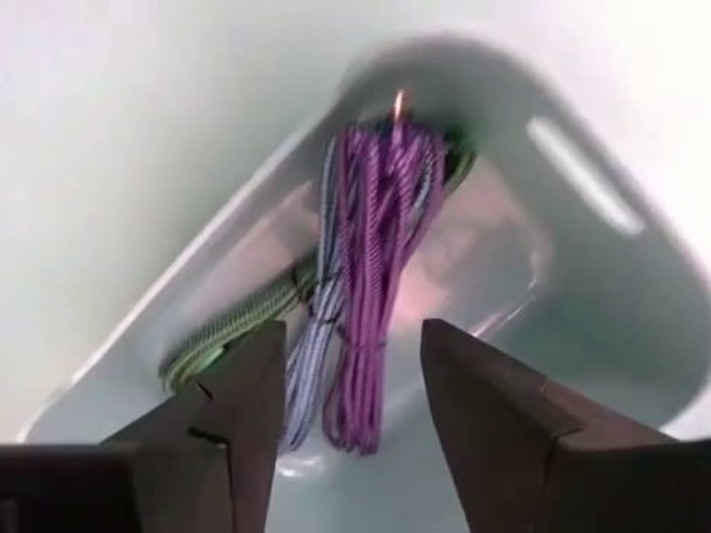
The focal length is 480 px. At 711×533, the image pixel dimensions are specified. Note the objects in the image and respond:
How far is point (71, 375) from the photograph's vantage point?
0.228m

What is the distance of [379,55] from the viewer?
0.182 meters

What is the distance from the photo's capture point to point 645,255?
160 millimetres

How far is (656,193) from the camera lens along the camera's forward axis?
0.685 feet

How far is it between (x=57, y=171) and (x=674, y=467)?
0.223 metres

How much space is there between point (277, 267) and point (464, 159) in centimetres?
9.0

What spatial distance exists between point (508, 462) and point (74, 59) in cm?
20.3

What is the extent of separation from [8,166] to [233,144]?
9.8 cm

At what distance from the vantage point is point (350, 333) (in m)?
0.182

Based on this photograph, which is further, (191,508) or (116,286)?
(116,286)

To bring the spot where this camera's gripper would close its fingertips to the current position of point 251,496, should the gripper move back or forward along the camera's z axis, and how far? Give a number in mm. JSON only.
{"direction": "back", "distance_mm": 37}

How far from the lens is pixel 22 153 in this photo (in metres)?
0.190

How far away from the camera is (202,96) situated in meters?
0.186

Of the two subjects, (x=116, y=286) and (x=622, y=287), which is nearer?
(x=622, y=287)

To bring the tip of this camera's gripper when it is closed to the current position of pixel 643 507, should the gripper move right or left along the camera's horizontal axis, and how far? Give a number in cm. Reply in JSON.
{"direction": "right", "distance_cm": 2.4}

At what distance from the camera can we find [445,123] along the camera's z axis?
0.177m

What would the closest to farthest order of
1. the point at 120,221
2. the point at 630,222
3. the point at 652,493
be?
1. the point at 652,493
2. the point at 630,222
3. the point at 120,221

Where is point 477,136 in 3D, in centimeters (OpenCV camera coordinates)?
(4.5, -4.8, 18.3)

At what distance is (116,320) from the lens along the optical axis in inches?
8.61

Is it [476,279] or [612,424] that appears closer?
[612,424]

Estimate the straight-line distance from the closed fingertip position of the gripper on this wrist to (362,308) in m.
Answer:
0.065

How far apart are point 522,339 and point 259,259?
4.87 inches

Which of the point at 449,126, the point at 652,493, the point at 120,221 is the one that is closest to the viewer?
the point at 652,493

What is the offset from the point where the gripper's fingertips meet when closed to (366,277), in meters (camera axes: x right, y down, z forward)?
(0.001, -0.014, 0.060)

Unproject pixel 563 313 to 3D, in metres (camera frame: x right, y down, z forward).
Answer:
(0.092, 0.021, 0.220)

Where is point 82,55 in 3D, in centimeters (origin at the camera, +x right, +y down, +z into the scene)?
(-10.7, -8.3, 17.9)

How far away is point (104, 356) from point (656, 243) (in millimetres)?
231
